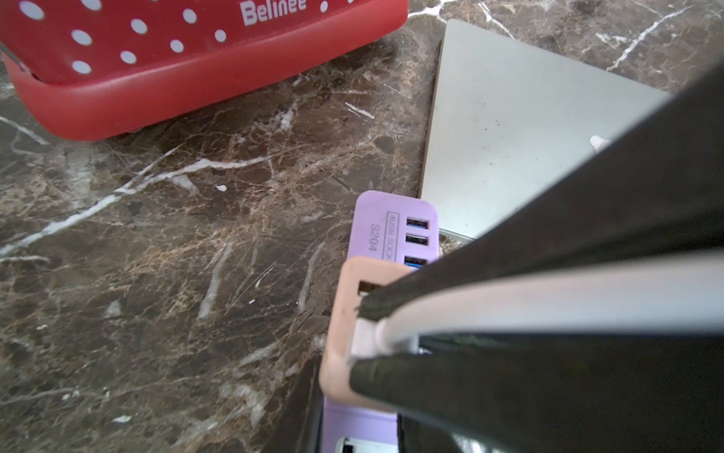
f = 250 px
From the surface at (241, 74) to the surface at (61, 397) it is 18.6 cm.
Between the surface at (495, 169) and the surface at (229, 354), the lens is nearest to the surface at (229, 354).
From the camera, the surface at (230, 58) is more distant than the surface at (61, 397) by 3.7 cm.
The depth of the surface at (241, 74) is 16.6 cm.
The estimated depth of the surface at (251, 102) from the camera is 19.5 cm.
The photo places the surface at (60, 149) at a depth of 16.0 cm.
